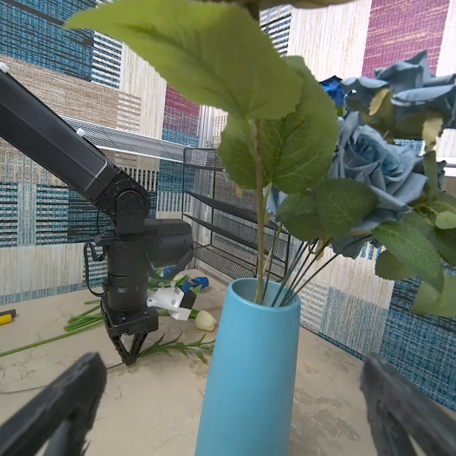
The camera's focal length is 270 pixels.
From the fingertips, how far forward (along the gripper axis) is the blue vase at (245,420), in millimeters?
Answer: About 71 millimeters along the axis.
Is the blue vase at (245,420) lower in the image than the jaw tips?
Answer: Yes.
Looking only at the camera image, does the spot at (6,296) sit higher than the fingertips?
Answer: Yes.
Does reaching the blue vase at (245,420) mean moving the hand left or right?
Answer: Right, judging by the image.
